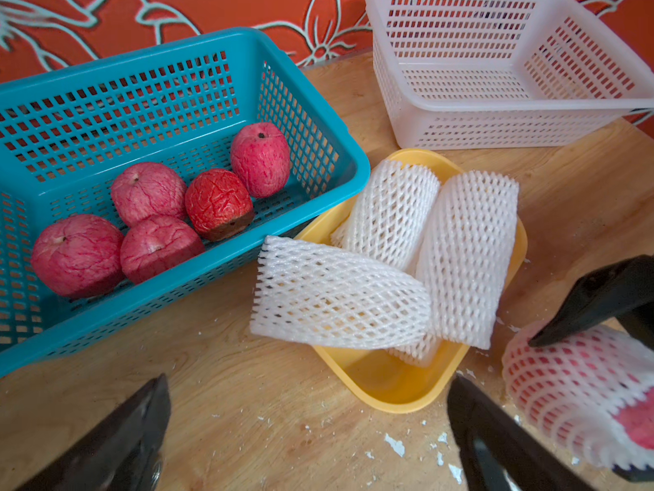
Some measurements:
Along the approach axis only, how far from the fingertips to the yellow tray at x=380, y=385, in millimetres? 112 millimetres
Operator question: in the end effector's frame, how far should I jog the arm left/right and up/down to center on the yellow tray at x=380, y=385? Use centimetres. right: 6.7 centimetres, then down: 15.0 centimetres
